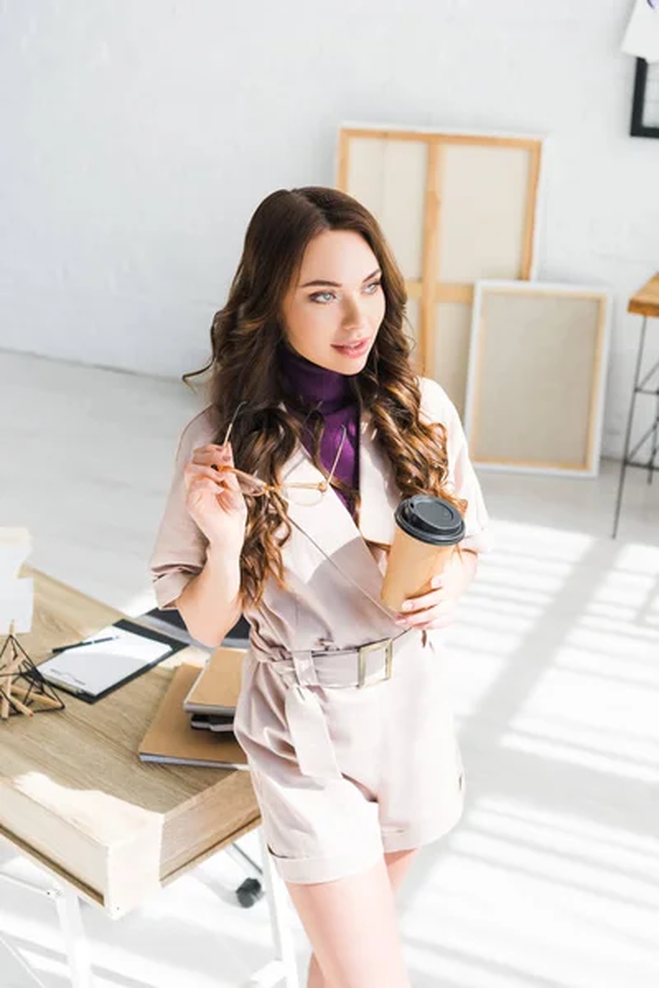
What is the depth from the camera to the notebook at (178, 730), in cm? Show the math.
Edges: (138, 752), (243, 753)
True size across the line of sight ≈ 17.9 cm
Size in the image = √((243 − 138)² + (753 − 752)²) = 105 px
Focal length ≈ 1240 px
Depth = focal length × true size / size in the image = 1240 × 17.9 / 105 = 211.4 cm
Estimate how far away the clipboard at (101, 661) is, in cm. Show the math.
Edges: (37, 667), (185, 645)
True size across the line of sight ≈ 29.2 cm
Size in the image = √((185 − 37)² + (667 − 645)²) = 150 px
Depth = focal length × true size / size in the image = 1240 × 29.2 / 150 = 241.4 cm
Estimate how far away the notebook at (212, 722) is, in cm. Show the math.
Edges: (190, 722), (233, 724)
True size across the line of sight ≈ 7.5 cm
Size in the image = √((233 − 190)² + (724 − 722)²) = 43 px
Depth = focal length × true size / size in the image = 1240 × 7.5 / 43 = 216.3 cm
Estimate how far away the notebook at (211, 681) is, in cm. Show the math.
Edges: (220, 647), (209, 714)
True size across the line of sight ≈ 12.1 cm
Size in the image = √((220 − 209)² + (714 − 647)²) = 68 px
Depth = focal length × true size / size in the image = 1240 × 12.1 / 68 = 220.6 cm
